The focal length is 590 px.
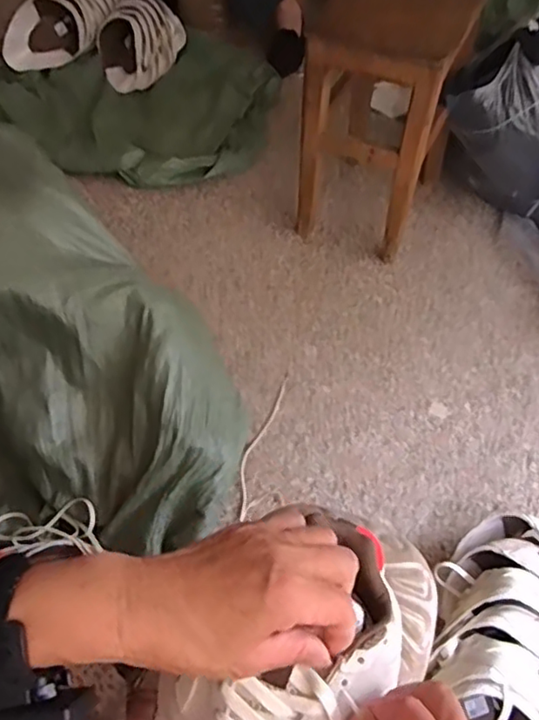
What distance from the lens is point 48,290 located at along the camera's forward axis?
2.678 feet

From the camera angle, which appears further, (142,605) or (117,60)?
(117,60)

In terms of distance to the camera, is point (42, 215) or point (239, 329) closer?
point (42, 215)

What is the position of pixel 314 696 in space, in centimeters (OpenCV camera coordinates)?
(2.5, 18.8, 31.8)

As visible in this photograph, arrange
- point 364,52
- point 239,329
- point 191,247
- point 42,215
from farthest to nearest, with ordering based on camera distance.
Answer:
1. point 191,247
2. point 239,329
3. point 364,52
4. point 42,215

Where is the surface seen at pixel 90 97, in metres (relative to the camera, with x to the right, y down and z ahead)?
(-0.431, -0.633, 1.484)

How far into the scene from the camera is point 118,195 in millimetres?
1288

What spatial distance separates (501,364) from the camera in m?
1.074

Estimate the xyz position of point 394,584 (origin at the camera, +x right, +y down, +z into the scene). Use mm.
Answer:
(112, 200, 514)

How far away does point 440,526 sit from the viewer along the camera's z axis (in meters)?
0.889

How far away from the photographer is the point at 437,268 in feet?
3.986

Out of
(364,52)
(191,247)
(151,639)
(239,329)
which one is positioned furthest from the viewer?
(191,247)

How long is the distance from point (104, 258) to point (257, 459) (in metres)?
0.382

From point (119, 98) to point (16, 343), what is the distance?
0.896 meters

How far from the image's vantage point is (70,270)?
827mm

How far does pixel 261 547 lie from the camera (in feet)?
0.992

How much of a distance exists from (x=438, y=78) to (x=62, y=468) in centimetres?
79.3

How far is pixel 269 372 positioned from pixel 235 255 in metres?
0.291

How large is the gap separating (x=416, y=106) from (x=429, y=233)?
36.1cm

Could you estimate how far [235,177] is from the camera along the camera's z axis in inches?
53.16

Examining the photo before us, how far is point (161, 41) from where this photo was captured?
5.091 ft

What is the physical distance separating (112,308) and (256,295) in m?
0.384

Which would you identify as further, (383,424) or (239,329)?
(239,329)
